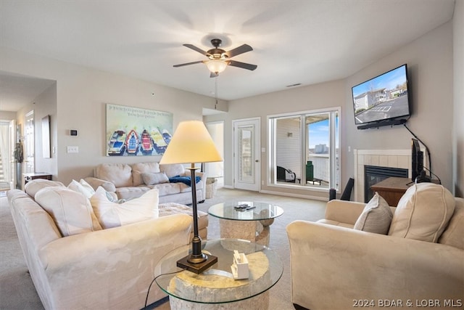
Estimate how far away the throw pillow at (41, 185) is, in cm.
184.4
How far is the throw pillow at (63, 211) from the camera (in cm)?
133.4
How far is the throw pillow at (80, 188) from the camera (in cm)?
188.6
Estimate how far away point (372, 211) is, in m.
1.43
